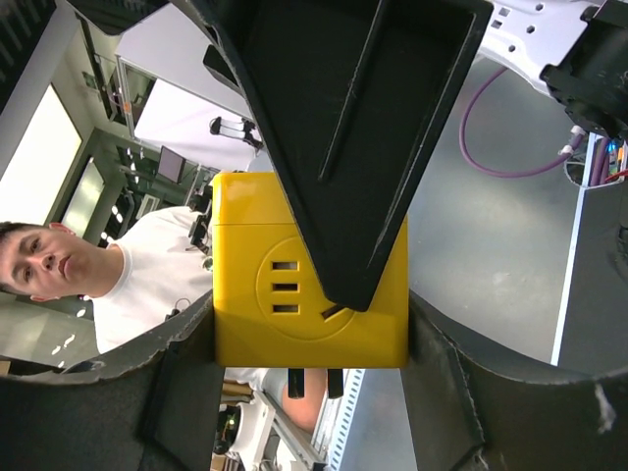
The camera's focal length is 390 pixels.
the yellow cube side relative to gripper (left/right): left
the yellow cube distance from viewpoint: 4.5 inches
